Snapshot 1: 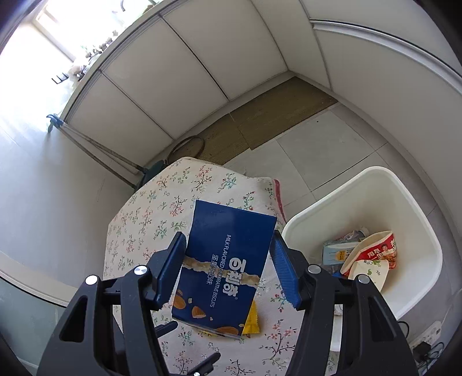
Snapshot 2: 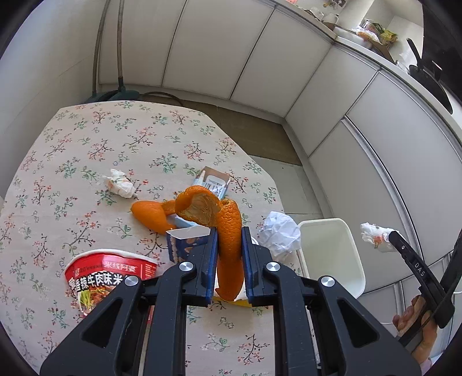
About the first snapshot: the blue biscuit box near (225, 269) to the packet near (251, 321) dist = 17.5 centimetres
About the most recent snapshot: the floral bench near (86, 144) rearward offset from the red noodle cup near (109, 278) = 11.9 centimetres
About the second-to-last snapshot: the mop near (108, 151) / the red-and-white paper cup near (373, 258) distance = 107.8 centimetres
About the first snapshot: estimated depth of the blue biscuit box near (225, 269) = 9.8 centimetres
